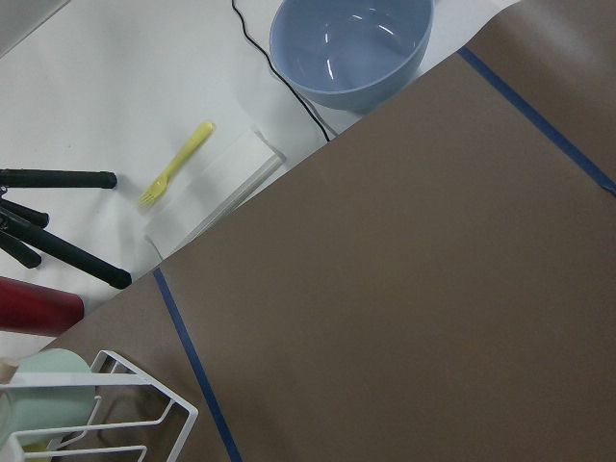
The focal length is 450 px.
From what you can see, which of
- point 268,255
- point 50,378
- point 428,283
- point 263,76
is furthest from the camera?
point 263,76

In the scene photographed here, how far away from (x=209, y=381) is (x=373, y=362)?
0.163 meters

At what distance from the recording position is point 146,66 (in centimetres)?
75.4

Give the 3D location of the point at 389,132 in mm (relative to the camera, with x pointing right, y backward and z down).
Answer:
(83, -457, -103)

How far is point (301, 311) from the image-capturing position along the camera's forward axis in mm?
430

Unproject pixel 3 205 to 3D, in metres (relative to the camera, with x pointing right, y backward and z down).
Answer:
(-0.362, -0.528, -0.033)

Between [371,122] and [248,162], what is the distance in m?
0.207

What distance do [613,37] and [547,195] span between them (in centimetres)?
17.1

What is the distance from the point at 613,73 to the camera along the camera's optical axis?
40.4 cm

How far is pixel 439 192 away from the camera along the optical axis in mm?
422

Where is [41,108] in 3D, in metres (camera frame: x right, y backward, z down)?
(-0.483, -0.809, -0.227)

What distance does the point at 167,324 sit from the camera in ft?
1.547

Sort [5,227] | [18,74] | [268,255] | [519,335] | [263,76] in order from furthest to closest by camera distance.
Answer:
1. [18,74]
2. [263,76]
3. [5,227]
4. [268,255]
5. [519,335]

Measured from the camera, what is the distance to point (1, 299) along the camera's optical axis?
0.521m

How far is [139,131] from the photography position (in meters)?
0.711

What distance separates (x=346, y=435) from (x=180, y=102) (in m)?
0.547

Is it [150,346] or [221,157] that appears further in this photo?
[221,157]

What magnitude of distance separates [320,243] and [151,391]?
22.7 centimetres

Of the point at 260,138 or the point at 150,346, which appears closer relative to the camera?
the point at 150,346

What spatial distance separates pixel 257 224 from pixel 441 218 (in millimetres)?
187

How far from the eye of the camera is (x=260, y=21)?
703 mm

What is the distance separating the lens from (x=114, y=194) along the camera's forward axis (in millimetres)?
685

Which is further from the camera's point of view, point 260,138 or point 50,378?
point 260,138
